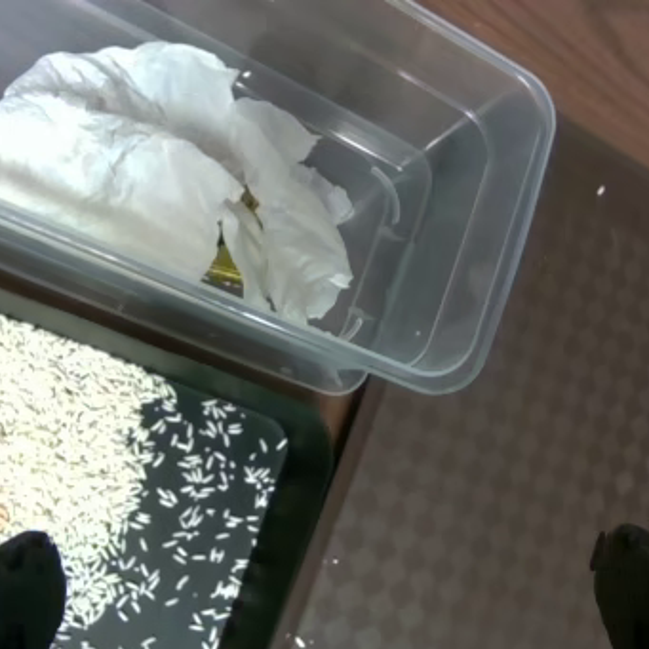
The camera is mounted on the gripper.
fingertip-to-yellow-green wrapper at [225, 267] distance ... 17 cm.
